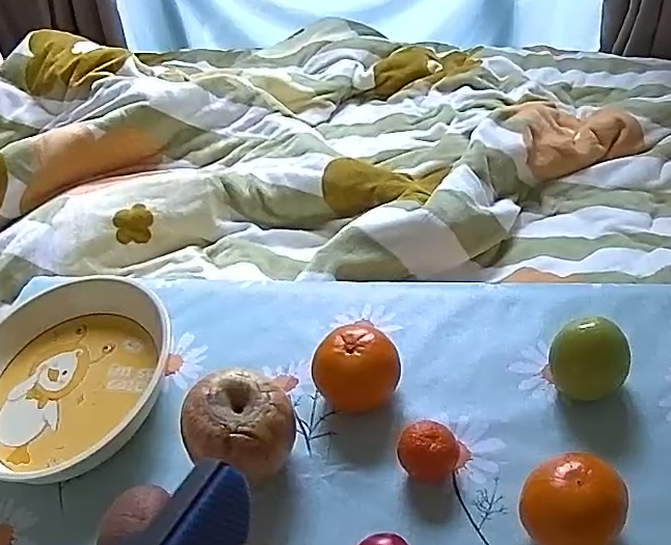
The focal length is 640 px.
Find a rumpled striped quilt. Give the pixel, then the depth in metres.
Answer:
(305, 159), 0.955 metres

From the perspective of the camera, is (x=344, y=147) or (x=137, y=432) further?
(x=344, y=147)

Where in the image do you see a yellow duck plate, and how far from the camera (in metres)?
[151,310], 0.490 metres

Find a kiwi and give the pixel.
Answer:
[134,513]

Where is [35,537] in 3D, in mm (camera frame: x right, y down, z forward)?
(-218, 172, 378)

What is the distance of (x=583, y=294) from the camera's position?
46.7cm

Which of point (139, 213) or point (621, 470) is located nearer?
point (621, 470)

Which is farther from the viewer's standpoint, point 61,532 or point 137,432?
point 137,432

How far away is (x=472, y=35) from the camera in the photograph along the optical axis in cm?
155.7

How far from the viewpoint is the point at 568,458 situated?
312 mm

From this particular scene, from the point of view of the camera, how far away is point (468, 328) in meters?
0.462

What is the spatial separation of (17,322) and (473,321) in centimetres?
38.9

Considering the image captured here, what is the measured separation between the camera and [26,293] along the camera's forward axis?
1.925ft

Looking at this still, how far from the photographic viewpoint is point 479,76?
1165 millimetres

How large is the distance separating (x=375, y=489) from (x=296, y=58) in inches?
44.84

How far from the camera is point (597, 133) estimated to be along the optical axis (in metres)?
0.951

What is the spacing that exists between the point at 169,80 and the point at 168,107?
0.317 feet

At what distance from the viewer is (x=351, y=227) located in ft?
2.429

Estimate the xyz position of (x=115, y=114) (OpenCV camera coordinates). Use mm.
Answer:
(-392, -265, 1040)

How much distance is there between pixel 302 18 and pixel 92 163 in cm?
82.0

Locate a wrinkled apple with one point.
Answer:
(235, 426)
